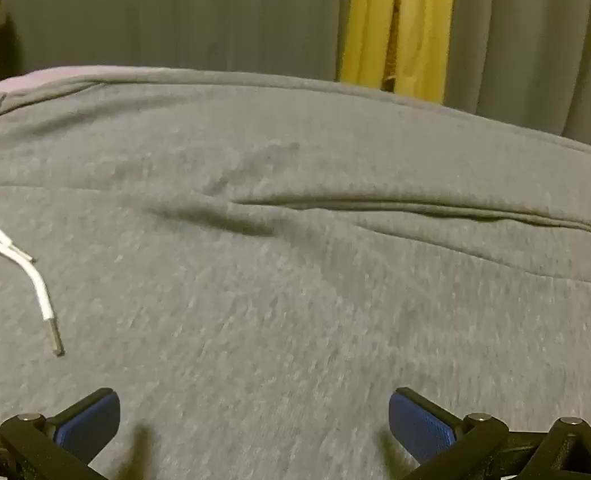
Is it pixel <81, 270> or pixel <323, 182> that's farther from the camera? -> pixel <323, 182>
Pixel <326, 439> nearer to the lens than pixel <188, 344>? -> yes
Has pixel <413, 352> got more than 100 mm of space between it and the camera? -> yes
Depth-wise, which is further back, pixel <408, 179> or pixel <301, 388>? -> pixel <408, 179>
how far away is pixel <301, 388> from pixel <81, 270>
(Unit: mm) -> roughly 165 mm
